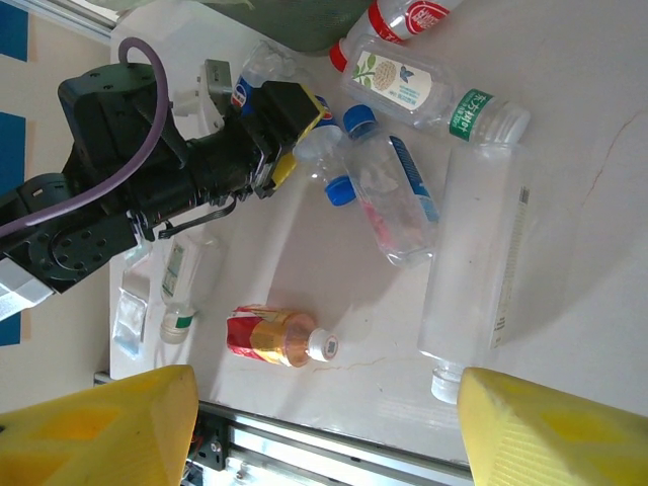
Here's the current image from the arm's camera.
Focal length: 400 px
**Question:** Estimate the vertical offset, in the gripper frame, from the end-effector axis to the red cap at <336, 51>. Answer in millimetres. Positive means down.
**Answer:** -65

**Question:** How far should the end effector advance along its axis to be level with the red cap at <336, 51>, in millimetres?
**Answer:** 391

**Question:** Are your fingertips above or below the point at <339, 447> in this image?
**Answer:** above

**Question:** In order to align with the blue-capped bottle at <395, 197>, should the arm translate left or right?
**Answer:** right

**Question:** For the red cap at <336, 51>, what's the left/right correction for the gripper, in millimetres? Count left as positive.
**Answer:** -10

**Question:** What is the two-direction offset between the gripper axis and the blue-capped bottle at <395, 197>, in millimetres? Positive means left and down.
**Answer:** [-60, 49]

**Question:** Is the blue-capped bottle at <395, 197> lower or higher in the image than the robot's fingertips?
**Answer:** higher

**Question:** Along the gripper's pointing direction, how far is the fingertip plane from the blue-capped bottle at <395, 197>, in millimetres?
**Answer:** 261

